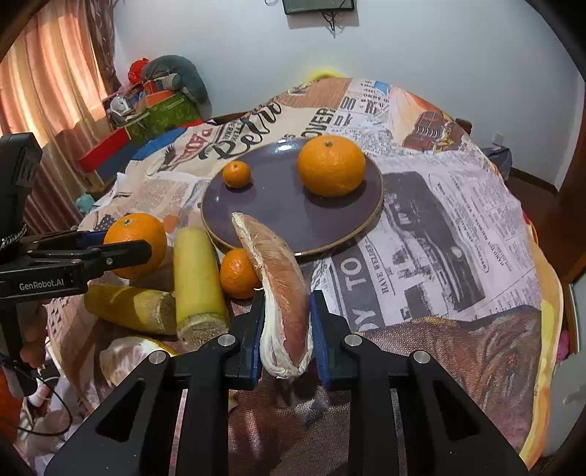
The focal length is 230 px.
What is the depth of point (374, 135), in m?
0.328
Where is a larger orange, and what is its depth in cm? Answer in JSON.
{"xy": [332, 166], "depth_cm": 19.0}
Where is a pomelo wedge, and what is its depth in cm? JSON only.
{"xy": [282, 288], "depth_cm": 10.8}
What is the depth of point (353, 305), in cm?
14.6
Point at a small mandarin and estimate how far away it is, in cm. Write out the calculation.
Location: (237, 174)
Edge pixels: (222, 178), (251, 172)
Size in pixels = √((251 − 222)² + (178 − 172)²) = 30 px
Actual size ≈ 3.4 cm
Distance from the camera = focal length × actual size ÷ size in pixels = 230 × 3.4 ÷ 30 = 26.1 cm
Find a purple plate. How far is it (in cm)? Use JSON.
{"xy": [279, 209], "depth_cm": 22.9}
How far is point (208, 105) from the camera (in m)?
1.445
